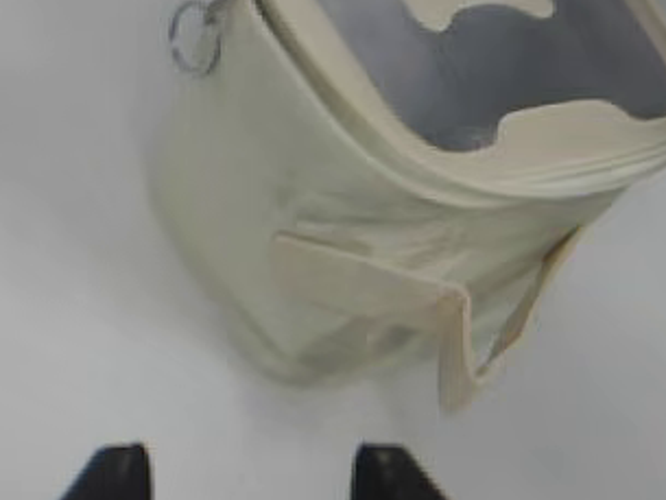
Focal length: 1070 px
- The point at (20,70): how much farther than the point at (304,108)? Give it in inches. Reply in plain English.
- That's about 5.6in.
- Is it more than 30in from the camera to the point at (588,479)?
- No.
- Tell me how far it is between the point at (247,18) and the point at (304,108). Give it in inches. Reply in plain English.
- About 1.8in, straight-line.
